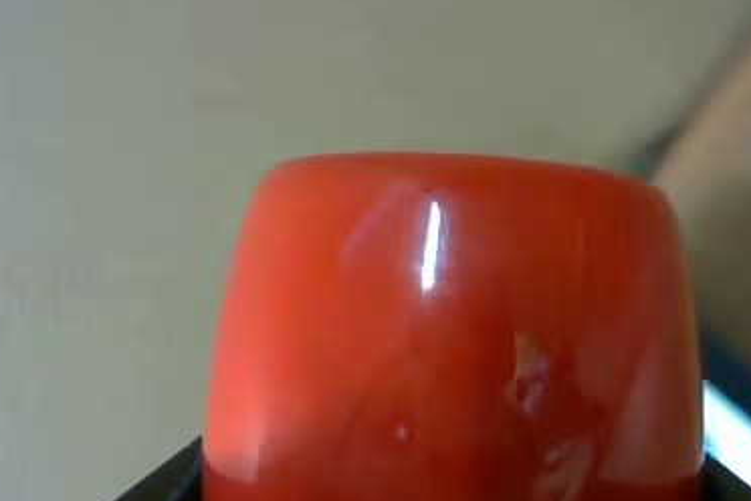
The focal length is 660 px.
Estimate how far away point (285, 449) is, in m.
0.071
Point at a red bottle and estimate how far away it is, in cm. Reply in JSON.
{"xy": [455, 431], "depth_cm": 6.8}
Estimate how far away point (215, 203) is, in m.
0.234
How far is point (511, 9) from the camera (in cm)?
23.7
